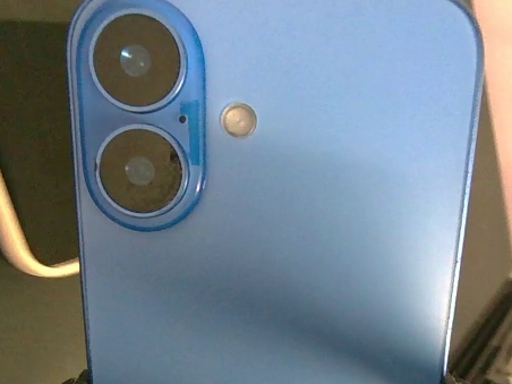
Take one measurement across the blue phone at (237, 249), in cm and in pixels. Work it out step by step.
Real span ≈ 6.7 cm
Edges: (80, 249), (460, 249)
Span in pixels = 460 − 80 = 380 px
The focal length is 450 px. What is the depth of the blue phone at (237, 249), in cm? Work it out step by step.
Depth = focal length × real span ÷ span in pixels = 450 × 6.7 ÷ 380 = 7.9 cm
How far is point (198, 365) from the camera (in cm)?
8.3
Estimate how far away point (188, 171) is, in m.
0.07
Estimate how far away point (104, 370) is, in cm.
8.3
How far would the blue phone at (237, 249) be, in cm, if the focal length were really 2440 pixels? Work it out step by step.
Depth = focal length × real span ÷ span in pixels = 2440 × 6.7 ÷ 380 = 43.0 cm
